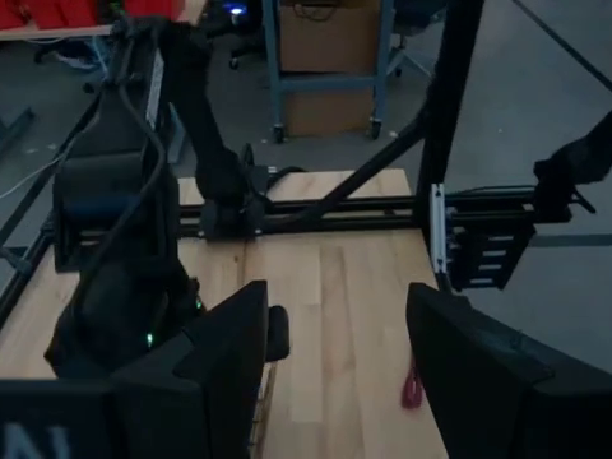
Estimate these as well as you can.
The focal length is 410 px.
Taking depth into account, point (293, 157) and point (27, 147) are 6 ft apart.
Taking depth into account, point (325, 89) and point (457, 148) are 3 ft apart.
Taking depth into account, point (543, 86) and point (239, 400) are 12 ft apart.
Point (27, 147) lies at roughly 9 ft from the camera.
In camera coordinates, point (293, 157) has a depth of 8 ft.
